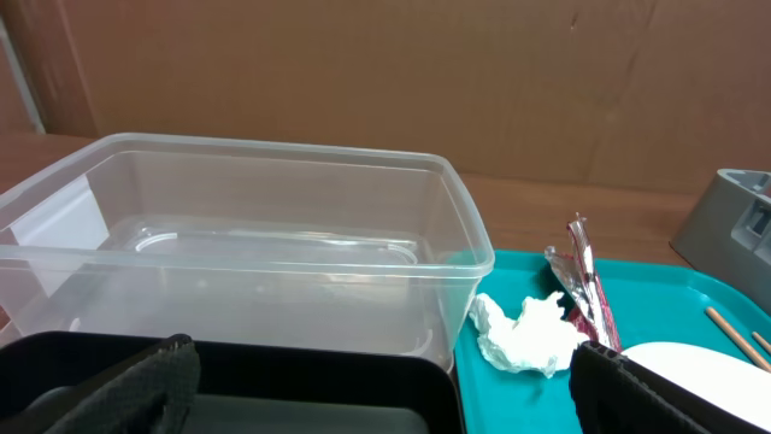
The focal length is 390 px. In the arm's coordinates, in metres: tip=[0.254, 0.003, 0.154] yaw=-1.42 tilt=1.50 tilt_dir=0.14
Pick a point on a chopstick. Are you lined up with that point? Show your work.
Chopstick: pixel (727, 327)
Where the gripper would land, going straight down: below the image
Gap right in the image ≈ 0.330 m
Gap up in the image ≈ 0.191 m
Image right, in the arm's axes = (cos(yaw), sin(yaw)) = (cos(-1.42), sin(-1.42)) = (0.150, -0.989)
Image up, in the arm's axes = (-sin(yaw), cos(yaw)) = (0.989, 0.150)
Move = gap right × image right + gap up × image up = 0.330 × (0.150, -0.989) + 0.191 × (0.989, 0.150) = (0.238, -0.298) m
Goal = tip + move = (0.254, 0.003) + (0.238, -0.298) = (0.492, -0.295) m
Distance to move = √(0.238² + (-0.298)²) = 0.381 m
Lined up (within 0.02 m)? 0.381 ≥ 0.02, so no
